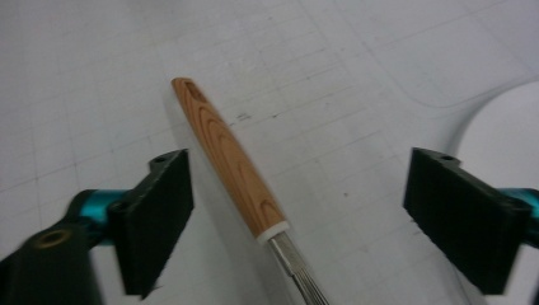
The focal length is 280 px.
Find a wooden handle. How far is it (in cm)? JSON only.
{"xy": [249, 193], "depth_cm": 14.4}
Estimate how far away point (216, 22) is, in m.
0.23
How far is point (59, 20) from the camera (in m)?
0.23
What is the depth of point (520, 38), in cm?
21.6
